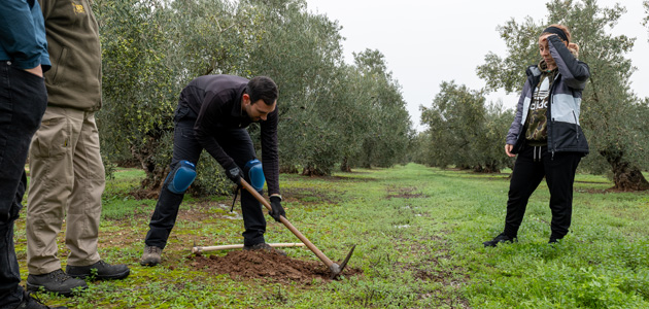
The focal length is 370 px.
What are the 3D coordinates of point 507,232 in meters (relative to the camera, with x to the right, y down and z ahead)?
(2.46, 1.05, 5.04)

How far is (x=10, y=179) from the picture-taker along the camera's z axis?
2.17 metres

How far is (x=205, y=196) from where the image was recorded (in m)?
11.9

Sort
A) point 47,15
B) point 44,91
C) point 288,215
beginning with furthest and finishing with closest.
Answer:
point 288,215, point 47,15, point 44,91

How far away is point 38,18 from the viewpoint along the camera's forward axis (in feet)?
7.93

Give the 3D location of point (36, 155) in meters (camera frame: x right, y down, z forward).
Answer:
(-2.28, 0.00, 2.96)

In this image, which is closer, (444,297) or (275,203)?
(444,297)

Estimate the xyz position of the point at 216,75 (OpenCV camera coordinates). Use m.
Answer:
(-1.28, -0.94, 4.46)

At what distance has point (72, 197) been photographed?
331 cm

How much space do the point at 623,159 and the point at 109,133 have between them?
19.6m

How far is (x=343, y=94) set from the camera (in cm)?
1570

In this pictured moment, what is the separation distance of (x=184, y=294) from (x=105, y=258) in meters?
1.72

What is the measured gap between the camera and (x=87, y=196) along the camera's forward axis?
3355 mm

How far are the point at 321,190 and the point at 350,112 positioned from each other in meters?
3.64

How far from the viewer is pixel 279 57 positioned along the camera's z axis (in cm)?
1221

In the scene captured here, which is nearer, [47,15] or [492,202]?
[47,15]

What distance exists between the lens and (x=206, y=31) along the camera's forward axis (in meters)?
10.3

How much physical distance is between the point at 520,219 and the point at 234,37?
878 centimetres

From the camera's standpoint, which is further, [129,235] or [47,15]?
[129,235]

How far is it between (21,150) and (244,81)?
243 centimetres

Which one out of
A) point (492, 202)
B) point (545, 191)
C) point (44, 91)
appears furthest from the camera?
point (545, 191)

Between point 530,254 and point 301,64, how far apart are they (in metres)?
10.0

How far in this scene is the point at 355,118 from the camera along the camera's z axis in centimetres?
1662
